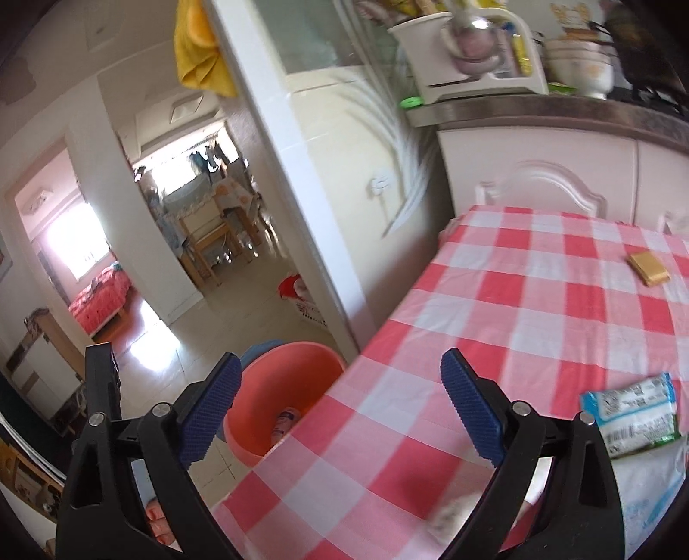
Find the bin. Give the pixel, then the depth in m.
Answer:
(279, 387), 0.466 m

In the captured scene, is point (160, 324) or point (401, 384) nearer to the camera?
point (401, 384)

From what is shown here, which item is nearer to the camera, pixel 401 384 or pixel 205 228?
pixel 401 384

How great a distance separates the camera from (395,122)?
1.545 feet

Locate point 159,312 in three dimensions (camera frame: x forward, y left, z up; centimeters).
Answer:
(189.3, 157.7, -27.2)

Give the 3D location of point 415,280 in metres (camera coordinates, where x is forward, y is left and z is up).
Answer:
(0.646, -0.187, 0.002)

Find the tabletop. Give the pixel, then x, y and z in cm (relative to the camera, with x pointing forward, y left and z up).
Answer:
(495,301), at (26.1, -17.4, -2.3)

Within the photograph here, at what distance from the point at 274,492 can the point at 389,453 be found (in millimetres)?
111

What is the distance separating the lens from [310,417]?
237mm

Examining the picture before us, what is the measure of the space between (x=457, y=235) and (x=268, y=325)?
124.3 centimetres

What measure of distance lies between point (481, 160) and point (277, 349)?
517 mm

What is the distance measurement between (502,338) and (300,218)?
0.303m

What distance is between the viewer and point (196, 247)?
195.3cm

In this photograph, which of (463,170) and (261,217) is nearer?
(463,170)

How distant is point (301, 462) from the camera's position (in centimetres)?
19.8

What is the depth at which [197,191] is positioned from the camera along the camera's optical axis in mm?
1751

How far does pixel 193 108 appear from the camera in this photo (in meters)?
3.343

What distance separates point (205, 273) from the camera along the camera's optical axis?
2.222 metres

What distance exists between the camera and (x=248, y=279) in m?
2.019

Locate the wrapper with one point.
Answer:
(630,413)
